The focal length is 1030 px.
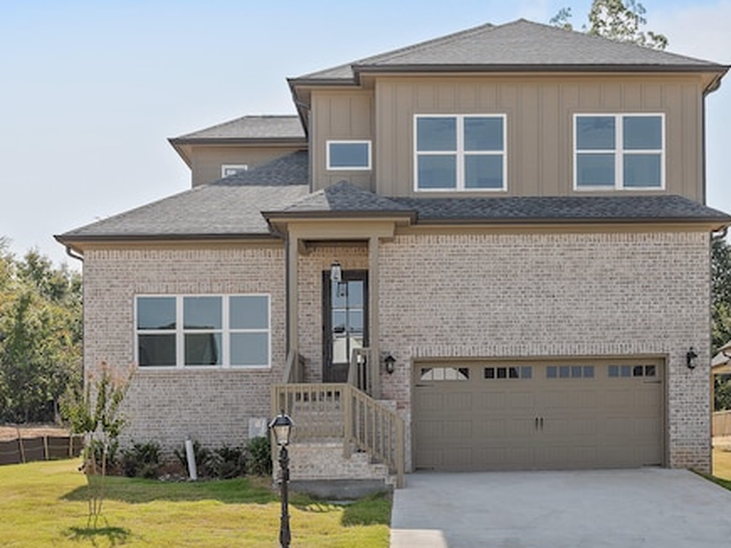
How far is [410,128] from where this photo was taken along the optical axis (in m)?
19.1

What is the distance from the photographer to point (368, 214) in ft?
56.4

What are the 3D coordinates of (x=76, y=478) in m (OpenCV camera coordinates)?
(-4.86, 3.44, 17.61)

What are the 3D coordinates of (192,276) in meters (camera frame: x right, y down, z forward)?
(-3.15, 0.05, 19.06)

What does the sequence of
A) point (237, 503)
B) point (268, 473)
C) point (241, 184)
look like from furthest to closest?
point (241, 184) → point (268, 473) → point (237, 503)

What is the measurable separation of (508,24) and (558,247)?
5926 millimetres

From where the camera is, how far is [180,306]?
19096 millimetres

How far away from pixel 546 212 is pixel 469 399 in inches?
141

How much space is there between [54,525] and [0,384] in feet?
86.9

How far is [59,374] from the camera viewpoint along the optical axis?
126 ft

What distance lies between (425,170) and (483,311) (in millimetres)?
2911

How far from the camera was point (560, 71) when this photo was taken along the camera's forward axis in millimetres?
18765

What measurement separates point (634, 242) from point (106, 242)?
9466 mm

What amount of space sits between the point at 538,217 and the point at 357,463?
17.9 feet

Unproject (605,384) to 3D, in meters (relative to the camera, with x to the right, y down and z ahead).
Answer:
(4.28, 1.96, 18.21)

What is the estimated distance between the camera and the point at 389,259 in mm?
18246

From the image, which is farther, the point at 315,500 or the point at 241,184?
the point at 241,184

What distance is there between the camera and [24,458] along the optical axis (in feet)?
78.5

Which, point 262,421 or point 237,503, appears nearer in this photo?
point 237,503

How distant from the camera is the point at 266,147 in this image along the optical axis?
25.2m

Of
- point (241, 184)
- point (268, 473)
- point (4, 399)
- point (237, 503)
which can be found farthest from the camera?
point (4, 399)

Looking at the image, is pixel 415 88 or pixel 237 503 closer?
pixel 237 503

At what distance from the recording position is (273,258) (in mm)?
19043
